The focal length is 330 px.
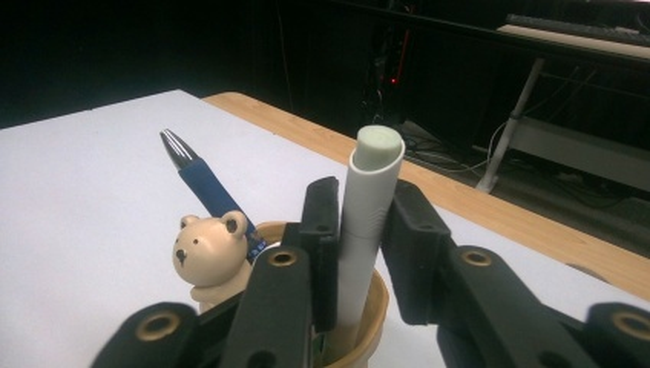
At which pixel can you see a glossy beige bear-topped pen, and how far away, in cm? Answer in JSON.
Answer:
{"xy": [206, 252], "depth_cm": 11.4}

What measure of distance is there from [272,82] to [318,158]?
1.105 meters

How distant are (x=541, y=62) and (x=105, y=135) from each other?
1.448 metres

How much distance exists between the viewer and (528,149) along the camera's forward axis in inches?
57.06

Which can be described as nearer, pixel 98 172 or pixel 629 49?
pixel 98 172

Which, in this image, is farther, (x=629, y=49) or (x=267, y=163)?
(x=629, y=49)

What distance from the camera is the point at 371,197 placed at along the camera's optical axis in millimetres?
76

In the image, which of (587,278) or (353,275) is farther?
(587,278)

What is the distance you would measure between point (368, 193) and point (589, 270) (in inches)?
12.65

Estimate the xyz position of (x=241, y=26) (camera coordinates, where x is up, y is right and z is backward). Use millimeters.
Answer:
(594, -317, -1254)

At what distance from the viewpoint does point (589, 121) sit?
151.4 centimetres

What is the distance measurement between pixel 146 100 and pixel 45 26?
585 millimetres

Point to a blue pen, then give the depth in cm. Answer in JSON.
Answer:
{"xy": [209, 187], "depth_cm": 13.5}

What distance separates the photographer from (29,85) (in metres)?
0.793

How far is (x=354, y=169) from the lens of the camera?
7.3 centimetres

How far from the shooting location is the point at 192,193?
11.83 inches

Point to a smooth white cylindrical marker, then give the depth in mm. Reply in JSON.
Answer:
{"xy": [371, 207], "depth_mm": 78}

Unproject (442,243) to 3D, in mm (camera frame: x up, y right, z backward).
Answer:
(-12, 25, -70)

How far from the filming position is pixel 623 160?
1264mm

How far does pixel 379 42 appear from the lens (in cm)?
179.9
